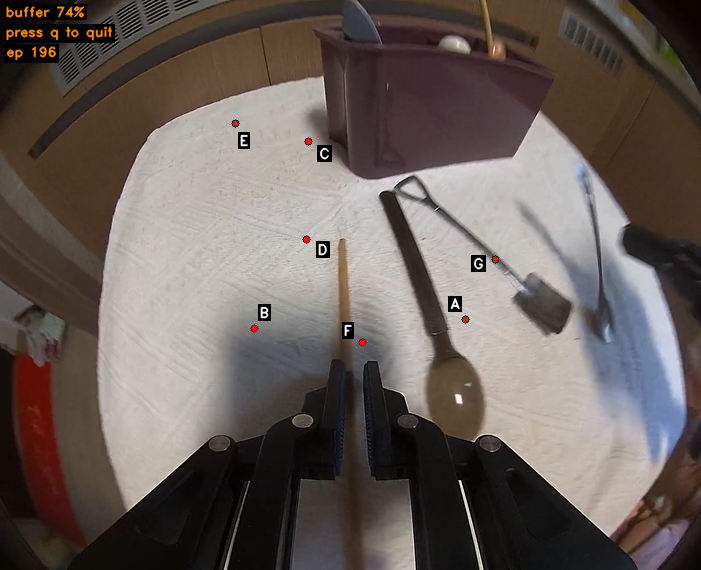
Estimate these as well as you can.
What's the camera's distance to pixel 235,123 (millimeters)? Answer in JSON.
{"estimate_mm": 226}
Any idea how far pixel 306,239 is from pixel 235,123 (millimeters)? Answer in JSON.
{"estimate_mm": 189}
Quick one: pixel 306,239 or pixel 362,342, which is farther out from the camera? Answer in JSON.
{"estimate": "pixel 306,239"}
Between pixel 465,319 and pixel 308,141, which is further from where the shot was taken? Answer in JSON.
{"estimate": "pixel 308,141"}
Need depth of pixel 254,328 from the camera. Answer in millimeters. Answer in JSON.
{"estimate_mm": 142}
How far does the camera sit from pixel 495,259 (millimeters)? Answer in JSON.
{"estimate_mm": 161}
